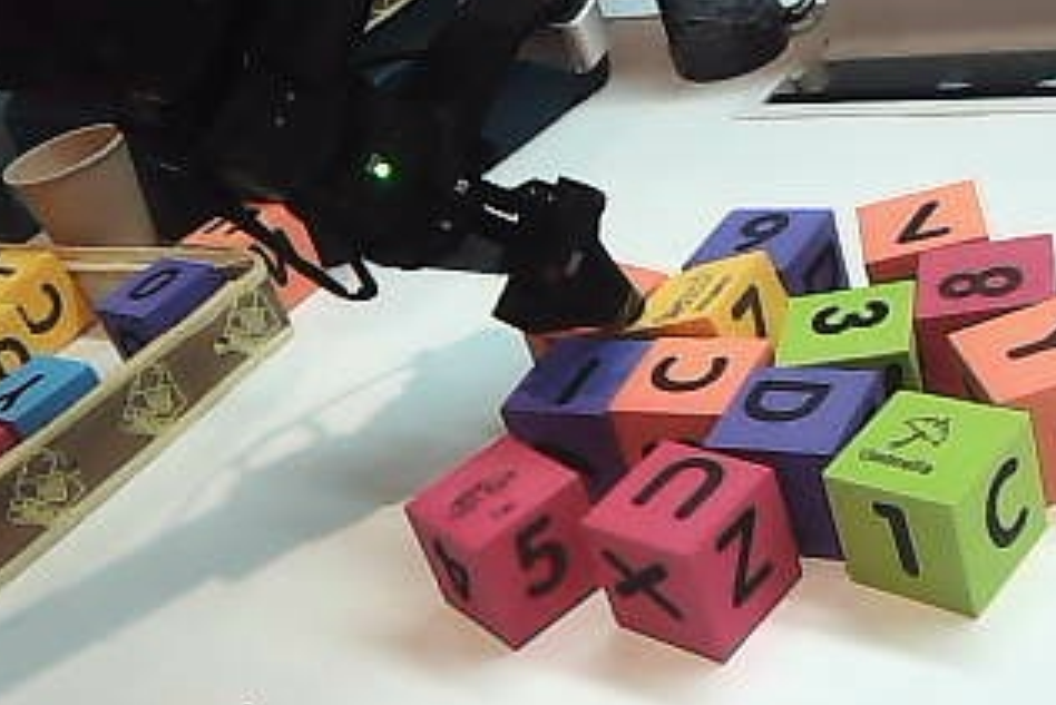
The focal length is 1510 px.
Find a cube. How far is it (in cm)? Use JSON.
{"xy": [686, 539], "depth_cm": 50.7}
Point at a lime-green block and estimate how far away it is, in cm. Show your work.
Position in the image: (940, 506)
Opposite edges: (828, 481), (1045, 521)
Apparent size = √((1045 - 828)² + (521 - 481)²) = 221 px
Physical size ≈ 7.8 cm
Depth = focal length · physical size / apparent size = 1510 · 7.8 / 221 = 53.3 cm
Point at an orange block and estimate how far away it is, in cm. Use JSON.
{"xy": [1050, 362], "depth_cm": 52.3}
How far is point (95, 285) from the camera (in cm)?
90.4
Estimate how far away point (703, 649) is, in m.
0.529
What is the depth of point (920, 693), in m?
0.487
